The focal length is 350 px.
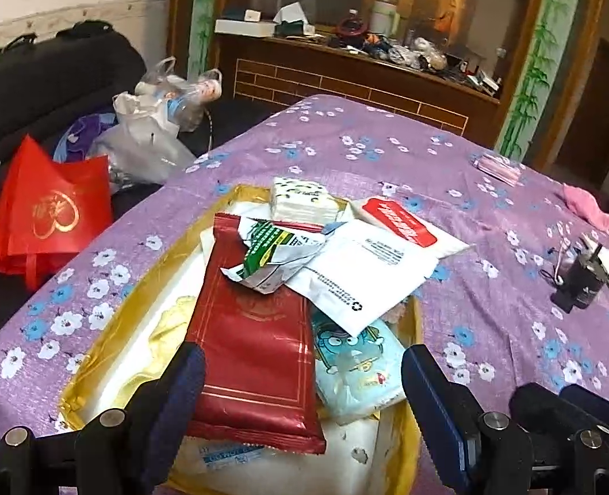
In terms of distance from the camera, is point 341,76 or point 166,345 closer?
point 166,345

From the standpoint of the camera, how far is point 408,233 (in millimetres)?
277

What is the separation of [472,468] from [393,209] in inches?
10.34

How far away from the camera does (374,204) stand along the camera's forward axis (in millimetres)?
306

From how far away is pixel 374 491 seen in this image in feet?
0.515

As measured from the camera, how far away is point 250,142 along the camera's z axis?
49.8 centimetres

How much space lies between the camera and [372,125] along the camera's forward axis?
0.697 metres

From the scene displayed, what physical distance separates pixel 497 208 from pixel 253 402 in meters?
0.515

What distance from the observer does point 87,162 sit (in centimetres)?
72.2

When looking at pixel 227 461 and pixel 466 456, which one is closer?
pixel 466 456

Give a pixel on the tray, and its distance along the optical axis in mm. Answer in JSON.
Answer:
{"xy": [389, 494], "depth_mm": 139}

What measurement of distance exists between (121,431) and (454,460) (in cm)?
7.7

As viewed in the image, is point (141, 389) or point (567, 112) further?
point (567, 112)

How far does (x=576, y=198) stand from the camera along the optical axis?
0.617 metres

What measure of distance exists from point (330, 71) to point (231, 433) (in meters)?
1.311

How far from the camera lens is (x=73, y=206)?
0.594 m

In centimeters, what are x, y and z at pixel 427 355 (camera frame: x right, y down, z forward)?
(3.8, 3.3, 10.2)

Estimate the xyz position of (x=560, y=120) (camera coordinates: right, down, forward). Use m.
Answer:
(0.995, -0.508, 1.050)
